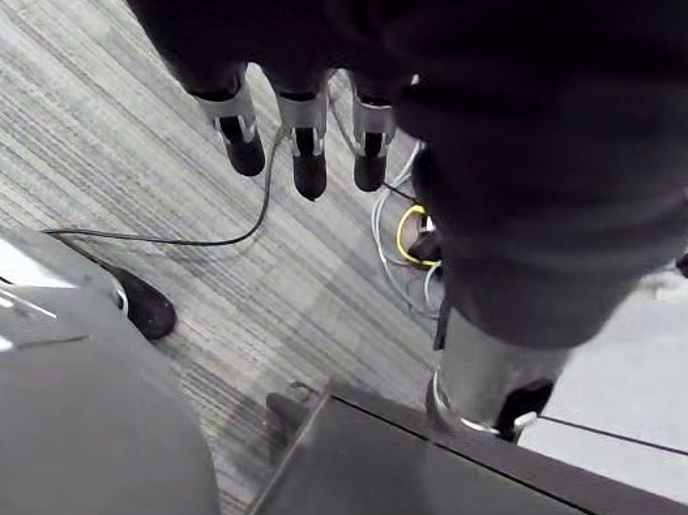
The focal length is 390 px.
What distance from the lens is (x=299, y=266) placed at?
2.095 ft

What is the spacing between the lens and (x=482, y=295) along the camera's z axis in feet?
0.29

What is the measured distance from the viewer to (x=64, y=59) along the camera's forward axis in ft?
1.82

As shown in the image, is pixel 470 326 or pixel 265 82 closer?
pixel 470 326

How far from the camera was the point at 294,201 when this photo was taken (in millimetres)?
651

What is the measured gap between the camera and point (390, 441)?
0.26 metres

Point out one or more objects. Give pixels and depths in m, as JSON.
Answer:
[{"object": "grey striped floor", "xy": [48, 106], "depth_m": 0.542}]

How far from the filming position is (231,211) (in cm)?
61.0

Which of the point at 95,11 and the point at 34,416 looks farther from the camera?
the point at 95,11

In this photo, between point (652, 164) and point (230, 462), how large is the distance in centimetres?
62.8

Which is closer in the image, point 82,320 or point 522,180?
point 522,180

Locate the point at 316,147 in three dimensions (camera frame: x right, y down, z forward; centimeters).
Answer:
(-1.1, -4.6, 16.6)

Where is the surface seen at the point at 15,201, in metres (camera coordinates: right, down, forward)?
(-0.418, -0.072, 0.519)

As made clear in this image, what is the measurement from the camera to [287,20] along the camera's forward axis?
0.07 m

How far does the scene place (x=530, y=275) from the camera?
0.235ft

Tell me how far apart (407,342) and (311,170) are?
566 millimetres

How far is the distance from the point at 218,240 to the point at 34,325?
1.382ft

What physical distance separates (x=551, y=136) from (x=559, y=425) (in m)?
0.77
